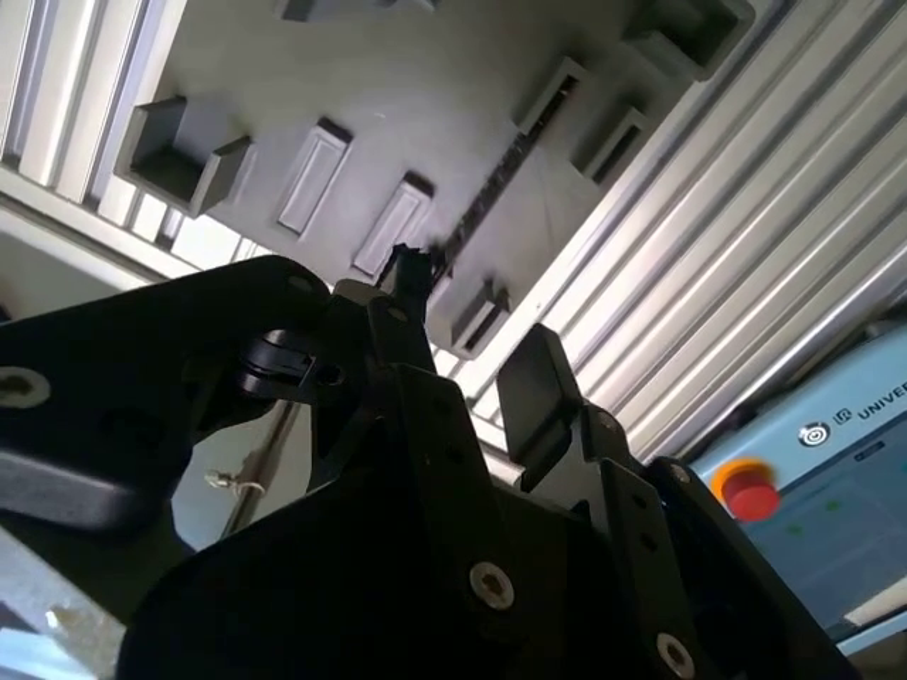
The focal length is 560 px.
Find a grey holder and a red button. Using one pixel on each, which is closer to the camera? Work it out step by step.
Grey holder: pixel (190, 177), depth ≈ 26.4 cm
Red button: pixel (751, 496), depth ≈ 31.8 cm
Compare the depths: 26.4 < 31.8
Answer: grey holder
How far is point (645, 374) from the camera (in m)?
0.34
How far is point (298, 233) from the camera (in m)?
0.29
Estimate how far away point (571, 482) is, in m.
0.10
